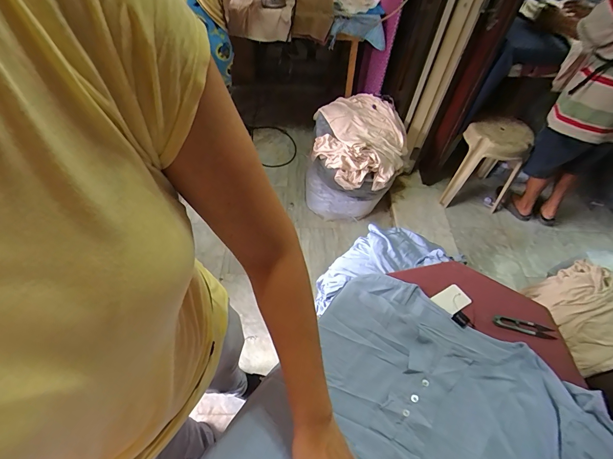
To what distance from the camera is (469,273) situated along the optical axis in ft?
2.128

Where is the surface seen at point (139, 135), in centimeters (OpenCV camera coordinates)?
(-11.6, -6.5, 22.3)

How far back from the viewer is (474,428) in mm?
479

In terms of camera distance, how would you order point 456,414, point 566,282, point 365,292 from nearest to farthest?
point 456,414, point 365,292, point 566,282

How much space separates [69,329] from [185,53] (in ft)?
0.652

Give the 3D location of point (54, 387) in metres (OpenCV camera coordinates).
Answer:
(-0.162, 0.102, 0.208)

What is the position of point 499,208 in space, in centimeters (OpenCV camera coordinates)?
(106.1, -11.7, 177.0)

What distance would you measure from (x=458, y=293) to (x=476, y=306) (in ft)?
0.133

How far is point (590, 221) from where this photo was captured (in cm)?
192.4

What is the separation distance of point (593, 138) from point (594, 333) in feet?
2.998

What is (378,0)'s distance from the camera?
149.4 centimetres

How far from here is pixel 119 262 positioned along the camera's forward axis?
0.733 ft

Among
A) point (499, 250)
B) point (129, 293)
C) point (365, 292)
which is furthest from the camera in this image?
point (499, 250)

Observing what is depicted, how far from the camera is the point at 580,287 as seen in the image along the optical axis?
2.915 ft

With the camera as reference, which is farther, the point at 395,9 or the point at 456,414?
the point at 395,9

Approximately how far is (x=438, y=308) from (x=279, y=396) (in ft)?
1.073

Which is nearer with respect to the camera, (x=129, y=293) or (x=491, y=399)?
(x=129, y=293)

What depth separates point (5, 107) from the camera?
0.159 meters

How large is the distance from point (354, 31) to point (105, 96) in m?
1.751

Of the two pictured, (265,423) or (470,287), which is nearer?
(265,423)

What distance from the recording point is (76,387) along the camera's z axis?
223 mm

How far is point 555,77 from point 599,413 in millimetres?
1414

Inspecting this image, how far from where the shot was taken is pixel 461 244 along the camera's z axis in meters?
1.680
